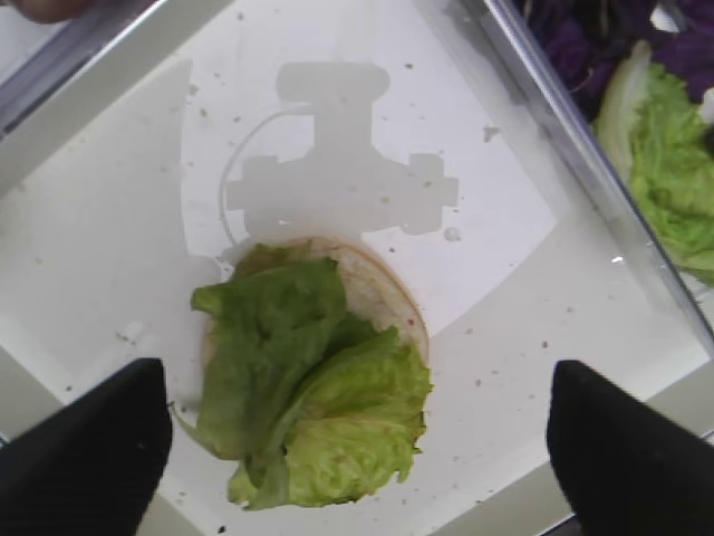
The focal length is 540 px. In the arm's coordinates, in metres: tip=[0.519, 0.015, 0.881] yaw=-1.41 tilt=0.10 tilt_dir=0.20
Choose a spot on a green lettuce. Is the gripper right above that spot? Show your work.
Green lettuce: pixel (314, 399)
Going straight down, the gripper lands at: (358, 267)
Error right in the image ~ -0.015 m
Error up in the image ~ -0.044 m
Image right, in the arm's axes = (cos(yaw), sin(yaw)) = (cos(-1.41), sin(-1.41)) = (0.160, -0.987)
Image up, in the arm's axes = (-sin(yaw), cos(yaw)) = (0.987, 0.160)
Move = error right * image right + error up * image up = -0.015 * (0.160, -0.987) + (-0.044) * (0.987, 0.160) = (-0.046, 0.008) m
Goal = tip + move = (0.519, 0.015) + (-0.046, 0.008) = (0.473, 0.023) m
Distance to move = sqrt((-0.046)**2 + 0.008**2) = 0.047 m
Lined up (within 0.02 m)? 0.047 >= 0.02, so no
